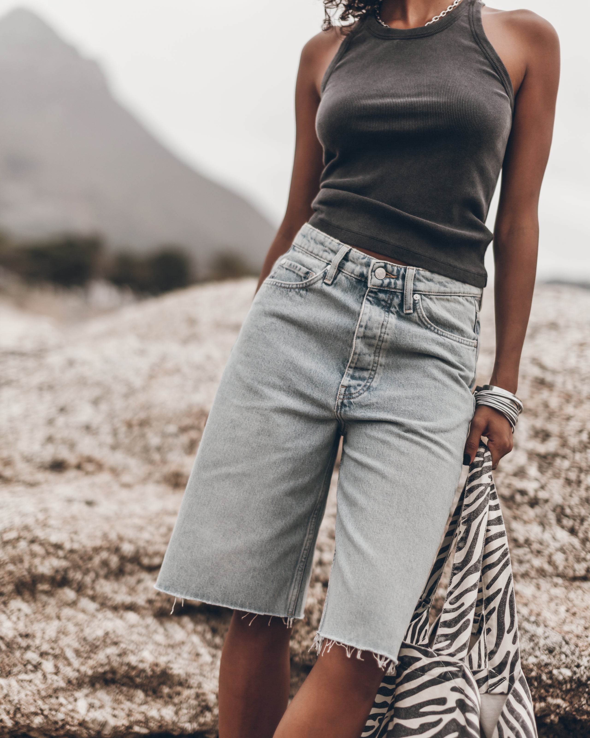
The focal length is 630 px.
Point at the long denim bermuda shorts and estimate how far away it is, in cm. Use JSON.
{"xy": [296, 427], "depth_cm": 95.0}
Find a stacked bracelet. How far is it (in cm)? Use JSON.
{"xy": [499, 401], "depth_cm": 97.5}
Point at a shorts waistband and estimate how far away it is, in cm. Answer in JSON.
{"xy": [373, 264], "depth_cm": 92.9}
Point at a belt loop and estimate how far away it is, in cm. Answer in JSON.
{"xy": [408, 290], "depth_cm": 91.6}
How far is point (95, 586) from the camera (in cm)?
140.4
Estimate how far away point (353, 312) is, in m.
0.933
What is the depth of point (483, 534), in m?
0.984
